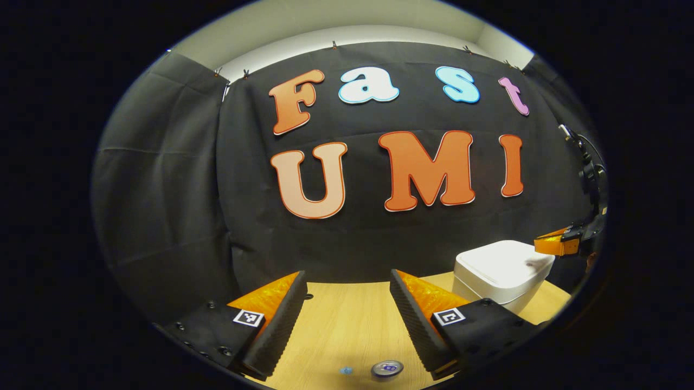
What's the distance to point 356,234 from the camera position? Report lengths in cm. Close to 62.7 cm.
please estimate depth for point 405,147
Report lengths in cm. Its depth is about 55.0 cm.
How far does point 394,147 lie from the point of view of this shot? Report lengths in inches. Roughly 21.9 in from the viewpoint.
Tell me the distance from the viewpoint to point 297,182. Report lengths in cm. It's about 63.9 cm away.
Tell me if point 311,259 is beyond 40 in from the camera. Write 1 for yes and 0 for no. 0
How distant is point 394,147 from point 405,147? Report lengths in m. 0.038 m or so.
